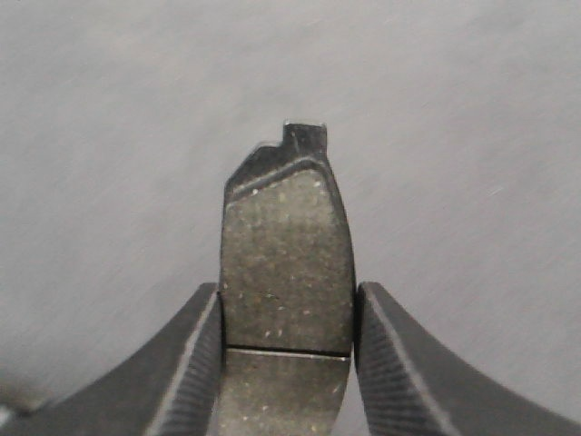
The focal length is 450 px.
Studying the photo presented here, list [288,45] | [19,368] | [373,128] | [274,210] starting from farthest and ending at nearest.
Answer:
[288,45] → [373,128] → [19,368] → [274,210]

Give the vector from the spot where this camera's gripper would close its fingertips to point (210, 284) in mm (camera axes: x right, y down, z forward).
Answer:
(-21, -9, -6)

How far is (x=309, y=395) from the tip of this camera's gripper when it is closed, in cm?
2.3

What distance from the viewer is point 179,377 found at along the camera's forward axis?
0.07 meters

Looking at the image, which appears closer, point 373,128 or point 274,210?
point 274,210

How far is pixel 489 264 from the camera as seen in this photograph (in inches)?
12.28

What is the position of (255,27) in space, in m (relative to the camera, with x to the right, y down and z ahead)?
(-0.035, -0.171, 0.437)

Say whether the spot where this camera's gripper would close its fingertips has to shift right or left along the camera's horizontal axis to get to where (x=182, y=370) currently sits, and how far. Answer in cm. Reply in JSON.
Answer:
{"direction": "left", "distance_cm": 1.9}

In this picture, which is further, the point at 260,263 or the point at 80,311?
the point at 80,311

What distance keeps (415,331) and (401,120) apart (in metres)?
0.31

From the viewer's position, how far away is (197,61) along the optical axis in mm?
423

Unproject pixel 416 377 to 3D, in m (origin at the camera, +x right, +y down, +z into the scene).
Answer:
(0.021, 0.029, 0.076)

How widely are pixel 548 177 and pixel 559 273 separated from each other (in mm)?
76

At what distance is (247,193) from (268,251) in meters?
0.02

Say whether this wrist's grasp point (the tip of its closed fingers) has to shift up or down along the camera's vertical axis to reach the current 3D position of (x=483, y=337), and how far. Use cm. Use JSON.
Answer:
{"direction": "down", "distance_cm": 5.5}

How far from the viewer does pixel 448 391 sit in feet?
0.23

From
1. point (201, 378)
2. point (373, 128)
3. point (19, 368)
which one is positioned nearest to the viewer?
point (201, 378)

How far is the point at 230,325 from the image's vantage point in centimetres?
11.9

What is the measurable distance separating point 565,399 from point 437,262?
10.7cm

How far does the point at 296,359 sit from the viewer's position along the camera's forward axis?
0.12m

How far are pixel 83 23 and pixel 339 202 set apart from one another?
1.482 ft

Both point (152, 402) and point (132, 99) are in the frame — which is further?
point (132, 99)

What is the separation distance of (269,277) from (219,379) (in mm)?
28

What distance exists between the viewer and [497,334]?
0.29m

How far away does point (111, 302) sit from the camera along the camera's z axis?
318 mm

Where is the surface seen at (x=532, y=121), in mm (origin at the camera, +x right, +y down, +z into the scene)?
(192, -66, 362)

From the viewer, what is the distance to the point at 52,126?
401 mm
